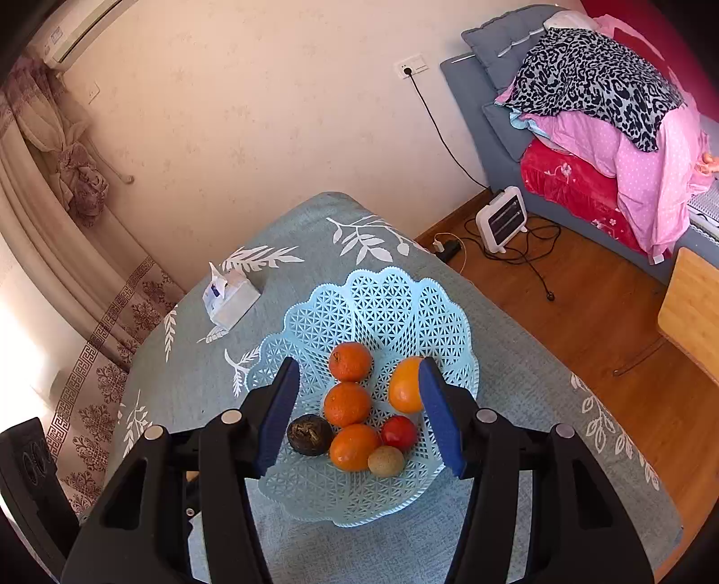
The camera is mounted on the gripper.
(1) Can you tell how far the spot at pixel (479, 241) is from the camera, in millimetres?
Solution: I'd say 1314 millimetres.
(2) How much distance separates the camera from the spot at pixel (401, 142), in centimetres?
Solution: That's 118.9 centimetres.
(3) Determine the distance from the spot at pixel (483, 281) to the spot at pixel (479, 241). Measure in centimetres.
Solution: Around 28.4 centimetres, point to point.
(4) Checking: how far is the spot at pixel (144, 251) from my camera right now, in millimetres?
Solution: It's about 986 millimetres away.
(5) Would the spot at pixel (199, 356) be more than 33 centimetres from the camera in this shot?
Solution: Yes
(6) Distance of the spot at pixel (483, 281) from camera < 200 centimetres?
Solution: Yes
